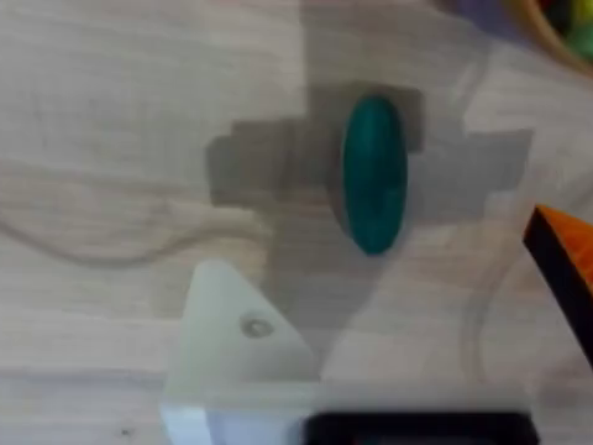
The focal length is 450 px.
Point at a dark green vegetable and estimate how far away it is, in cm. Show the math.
Location: (373, 173)
Opposite edges: (374, 95), (374, 254)
Size in the image = 254 - 95 = 159 px
Actual size ≈ 8.5 cm
Distance = focal length * actual size / size in the image = 450 * 8.5 / 159 = 24.1 cm
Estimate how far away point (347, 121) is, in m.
0.247
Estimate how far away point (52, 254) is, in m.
0.252
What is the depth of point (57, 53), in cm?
21.6
